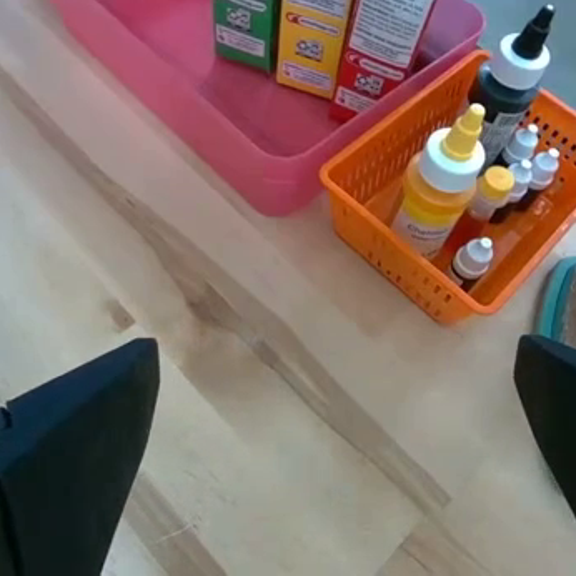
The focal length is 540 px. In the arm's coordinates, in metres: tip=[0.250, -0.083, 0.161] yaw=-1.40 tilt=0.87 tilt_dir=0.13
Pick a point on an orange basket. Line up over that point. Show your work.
Orange basket: at (363, 170)
Spot straight below the gripper: (306, 488)
Offset right in the image ≈ 0.031 m
Offset up in the image ≈ 0.165 m
Image right, in the arm's axes = (cos(yaw), sin(yaw)) = (cos(-1.40), sin(-1.40)) = (0.170, -0.985)
Image up, in the arm's axes = (-sin(yaw), cos(yaw)) = (0.985, 0.170)
Move = offset right * image right + offset up * image up = 0.031 * (0.170, -0.985) + 0.165 * (0.985, 0.170) = (0.168, -0.002) m
New position = tip + move = (0.250, -0.083) + (0.168, -0.002) = (0.418, -0.085) m
Length of the move = sqrt(0.168^2 + (-0.002)^2) = 0.168 m
Lined up already (within 0.02 m)? 0.168 >= 0.02, so no
